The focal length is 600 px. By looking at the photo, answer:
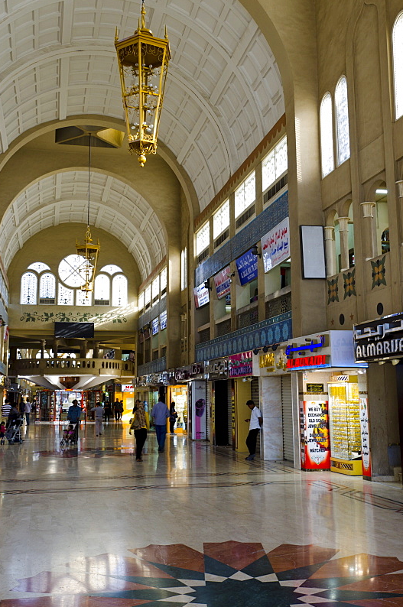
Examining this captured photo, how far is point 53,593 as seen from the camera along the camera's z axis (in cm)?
443

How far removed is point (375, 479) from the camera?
1056cm

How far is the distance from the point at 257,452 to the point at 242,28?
36.8 feet

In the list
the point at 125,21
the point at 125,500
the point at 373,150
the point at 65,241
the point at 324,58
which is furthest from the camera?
the point at 65,241

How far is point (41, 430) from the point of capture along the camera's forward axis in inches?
1149

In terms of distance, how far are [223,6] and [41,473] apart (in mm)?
12024

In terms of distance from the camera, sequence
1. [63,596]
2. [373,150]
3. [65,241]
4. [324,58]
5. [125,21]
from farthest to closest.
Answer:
[65,241] → [125,21] → [324,58] → [373,150] → [63,596]

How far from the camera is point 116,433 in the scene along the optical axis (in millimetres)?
25268

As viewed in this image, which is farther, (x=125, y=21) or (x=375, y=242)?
(x=125, y=21)

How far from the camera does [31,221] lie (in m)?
33.7

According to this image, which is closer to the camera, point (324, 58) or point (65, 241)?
point (324, 58)

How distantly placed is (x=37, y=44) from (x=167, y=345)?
1311 cm

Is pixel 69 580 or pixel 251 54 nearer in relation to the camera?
pixel 69 580

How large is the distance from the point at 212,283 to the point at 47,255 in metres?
19.4

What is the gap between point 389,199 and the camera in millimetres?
10153

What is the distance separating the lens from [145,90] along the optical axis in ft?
31.8

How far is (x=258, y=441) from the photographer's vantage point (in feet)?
56.1

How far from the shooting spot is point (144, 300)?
35.2 meters

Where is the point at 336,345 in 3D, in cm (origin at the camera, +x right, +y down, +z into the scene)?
(247, 78, 1116)

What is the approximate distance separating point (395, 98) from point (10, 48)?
10.9 meters

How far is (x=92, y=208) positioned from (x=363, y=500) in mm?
28398

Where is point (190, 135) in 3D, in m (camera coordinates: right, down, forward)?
(-0.38, -5.87, 20.87)

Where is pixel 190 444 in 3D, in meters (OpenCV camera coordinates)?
(-0.35, 4.55, 19.56)
